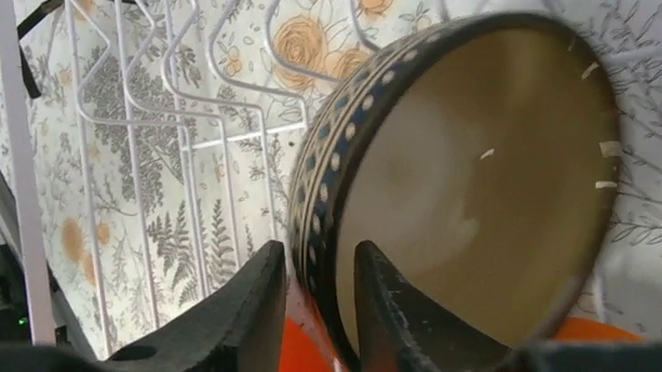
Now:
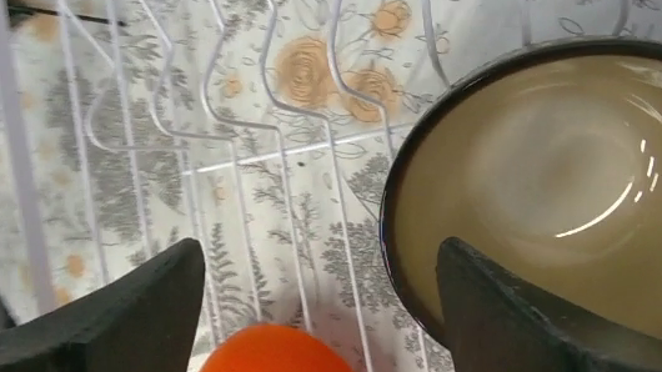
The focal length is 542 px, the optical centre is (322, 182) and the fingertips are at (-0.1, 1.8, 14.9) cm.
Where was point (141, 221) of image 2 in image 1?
[155, 194]
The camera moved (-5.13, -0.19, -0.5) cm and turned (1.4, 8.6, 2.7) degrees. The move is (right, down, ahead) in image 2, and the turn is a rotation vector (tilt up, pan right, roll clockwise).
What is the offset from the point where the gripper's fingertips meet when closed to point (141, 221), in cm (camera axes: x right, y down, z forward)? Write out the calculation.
In image 1: (155, 194)
Lens distortion: small
Without the rotation = (155, 194) rotated by (-1.4, -8.6, -2.7) degrees = (62, 219)
Parallax in x = 62 - 141 = -79 px
Pixels from centre = 62 - 322 = -260 px
Depth = (focal length * move right - pixels from centre * move ahead) / parallax = (542 * (-5.13) - (-260) * (-0.5)) / (-79) = (-2780.46 - 130) / (-79) = -2910.46 / (-79) = 36.8 cm
Right of the camera = (x - centre x) * depth / focal length = (141 - 322) * 36.8 / 542 = -12.3 cm
Down from the camera = (y - centre y) * depth / focal length = (221 - 182) * 36.8 / 542 = 2.6 cm
From the fingertips = (right, down, depth) - fingertips = (-12.3, 2.6, 36.8) - (-0.1, 1.8, 14.9) = (-12.2, 0.8, 21.9) cm
If I closed now, would that point be between the fingertips? no
